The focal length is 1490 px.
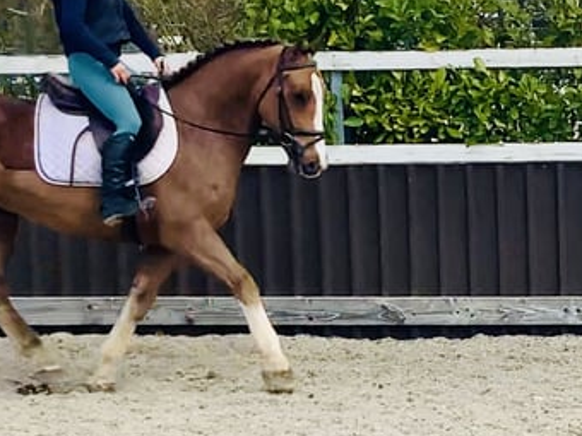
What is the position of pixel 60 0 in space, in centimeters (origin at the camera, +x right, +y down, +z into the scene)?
(-101, -96, 655)

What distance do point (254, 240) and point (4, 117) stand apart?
1.79 metres

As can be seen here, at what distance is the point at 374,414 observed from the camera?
6198 mm

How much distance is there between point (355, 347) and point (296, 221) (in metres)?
0.76

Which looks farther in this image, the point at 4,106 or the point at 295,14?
the point at 295,14

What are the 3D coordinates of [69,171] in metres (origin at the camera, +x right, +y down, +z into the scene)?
(-1.00, -0.21, 6.71)

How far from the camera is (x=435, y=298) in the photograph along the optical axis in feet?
26.1

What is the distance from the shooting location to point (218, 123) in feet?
22.5

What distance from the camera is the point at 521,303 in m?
7.90

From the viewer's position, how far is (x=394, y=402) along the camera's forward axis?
254 inches

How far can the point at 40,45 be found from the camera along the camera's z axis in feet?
28.5

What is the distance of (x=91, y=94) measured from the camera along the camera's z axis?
661cm

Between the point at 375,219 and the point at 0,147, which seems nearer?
the point at 0,147

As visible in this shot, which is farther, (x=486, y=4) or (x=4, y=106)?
(x=486, y=4)

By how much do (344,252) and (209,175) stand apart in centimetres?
146

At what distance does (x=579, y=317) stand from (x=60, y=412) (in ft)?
9.59

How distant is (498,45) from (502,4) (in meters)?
0.23

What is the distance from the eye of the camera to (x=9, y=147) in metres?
6.73

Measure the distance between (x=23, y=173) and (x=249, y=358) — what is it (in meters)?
1.60

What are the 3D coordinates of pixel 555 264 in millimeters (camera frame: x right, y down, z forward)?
(1388, 242, 7877)

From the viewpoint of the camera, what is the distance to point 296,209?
803cm
